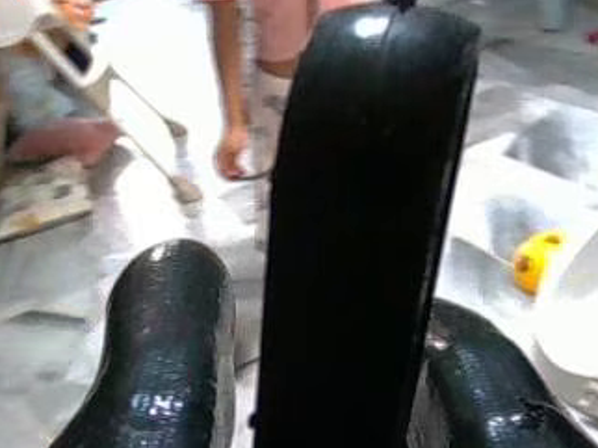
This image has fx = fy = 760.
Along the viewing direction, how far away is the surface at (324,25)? 6.3 centimetres
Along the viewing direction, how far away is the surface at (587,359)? 109.5 centimetres
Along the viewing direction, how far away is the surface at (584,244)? 117.2 centimetres
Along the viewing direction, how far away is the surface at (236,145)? 115.1 centimetres
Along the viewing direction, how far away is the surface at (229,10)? 111.8 centimetres
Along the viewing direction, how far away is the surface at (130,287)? 8.7 centimetres
